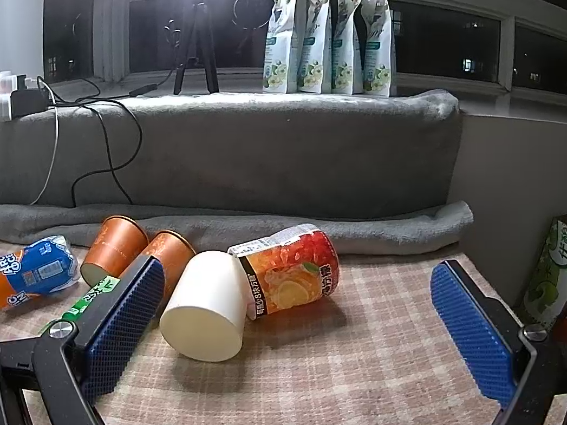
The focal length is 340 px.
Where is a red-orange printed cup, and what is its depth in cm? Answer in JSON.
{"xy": [293, 274], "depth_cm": 30.7}
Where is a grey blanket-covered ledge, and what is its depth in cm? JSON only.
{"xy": [239, 155], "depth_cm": 44.8}
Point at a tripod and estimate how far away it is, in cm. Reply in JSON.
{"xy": [199, 31], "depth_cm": 48.0}
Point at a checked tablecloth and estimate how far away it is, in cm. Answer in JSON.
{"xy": [293, 410], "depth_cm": 21.8}
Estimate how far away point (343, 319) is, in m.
0.326
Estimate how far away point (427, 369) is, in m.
0.250
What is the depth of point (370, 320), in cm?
32.3
